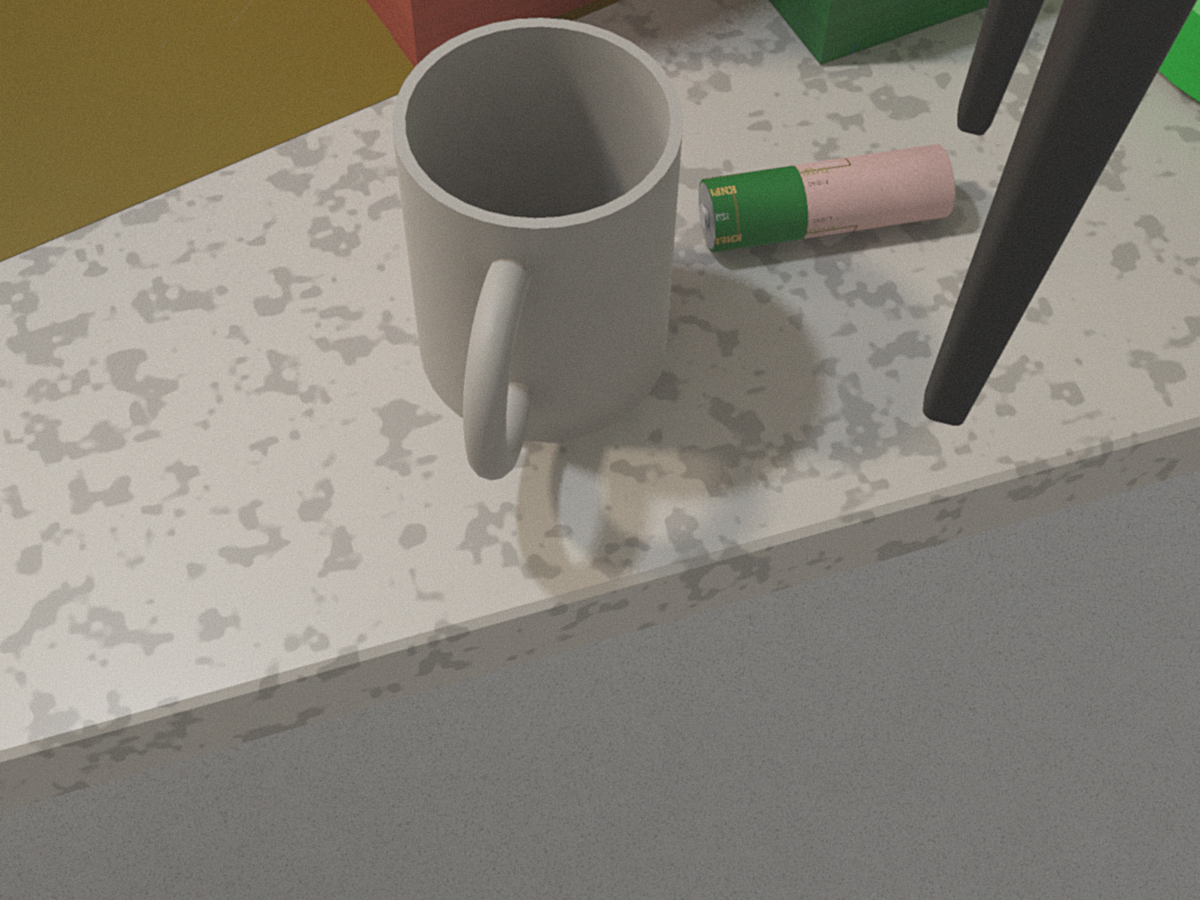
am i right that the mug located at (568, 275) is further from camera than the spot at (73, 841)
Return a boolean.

false

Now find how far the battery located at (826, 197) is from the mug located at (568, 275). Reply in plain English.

I'd say 11.1 centimetres.

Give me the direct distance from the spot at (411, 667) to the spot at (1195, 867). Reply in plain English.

Approximately 104.8 centimetres.

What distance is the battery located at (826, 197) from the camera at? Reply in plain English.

Looks like 47.1 centimetres.

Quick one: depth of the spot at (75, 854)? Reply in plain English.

It's 129.5 centimetres away.

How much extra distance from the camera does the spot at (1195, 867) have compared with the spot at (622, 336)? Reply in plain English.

88.0 centimetres.

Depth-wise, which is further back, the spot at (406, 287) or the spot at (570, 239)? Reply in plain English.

Probably the spot at (406, 287).

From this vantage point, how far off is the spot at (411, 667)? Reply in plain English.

The depth is 42.3 centimetres.

